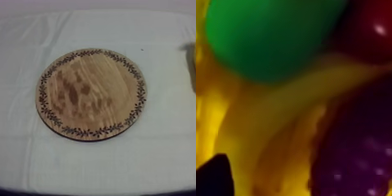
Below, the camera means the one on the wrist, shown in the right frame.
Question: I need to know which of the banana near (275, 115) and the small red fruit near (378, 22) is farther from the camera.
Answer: the banana

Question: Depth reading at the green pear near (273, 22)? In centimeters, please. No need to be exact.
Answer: approximately 14 cm

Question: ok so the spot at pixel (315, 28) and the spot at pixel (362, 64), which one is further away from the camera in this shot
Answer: the spot at pixel (362, 64)

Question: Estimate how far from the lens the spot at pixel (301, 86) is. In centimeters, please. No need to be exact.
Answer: approximately 19 cm

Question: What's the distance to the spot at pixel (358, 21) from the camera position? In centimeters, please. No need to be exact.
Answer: approximately 17 cm

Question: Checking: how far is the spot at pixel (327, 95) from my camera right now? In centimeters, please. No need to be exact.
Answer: approximately 19 cm

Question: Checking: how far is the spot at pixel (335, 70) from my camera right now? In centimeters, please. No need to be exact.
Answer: approximately 18 cm

